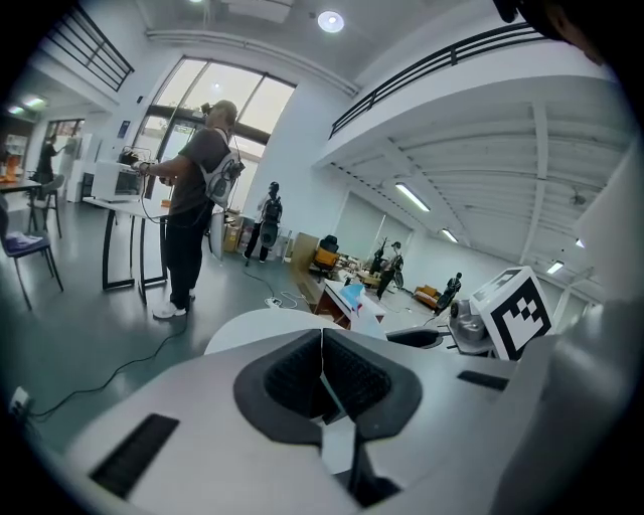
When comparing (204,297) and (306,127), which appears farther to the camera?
(306,127)

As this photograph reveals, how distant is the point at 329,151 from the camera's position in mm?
2707

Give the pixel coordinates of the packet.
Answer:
(353, 299)

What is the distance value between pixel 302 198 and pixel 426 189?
2886 millimetres

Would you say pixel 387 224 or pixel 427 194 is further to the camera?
pixel 387 224

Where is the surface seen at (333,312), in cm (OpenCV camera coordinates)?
(14.7, 67.0, 168.8)

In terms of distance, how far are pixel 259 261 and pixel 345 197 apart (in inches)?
113.86

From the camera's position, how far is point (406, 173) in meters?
2.306

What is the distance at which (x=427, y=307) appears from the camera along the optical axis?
15.568ft

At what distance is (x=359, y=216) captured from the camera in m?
4.616

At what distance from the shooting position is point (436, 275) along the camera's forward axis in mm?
4885

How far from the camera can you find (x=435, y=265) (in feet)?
16.378

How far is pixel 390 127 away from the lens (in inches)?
55.18

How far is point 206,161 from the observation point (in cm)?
73.1

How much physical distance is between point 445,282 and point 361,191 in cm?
437.5

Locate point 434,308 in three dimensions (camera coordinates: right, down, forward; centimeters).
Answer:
(411.1, 196.6, 462.5)

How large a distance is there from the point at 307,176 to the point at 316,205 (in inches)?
31.05

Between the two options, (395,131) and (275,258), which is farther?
(275,258)
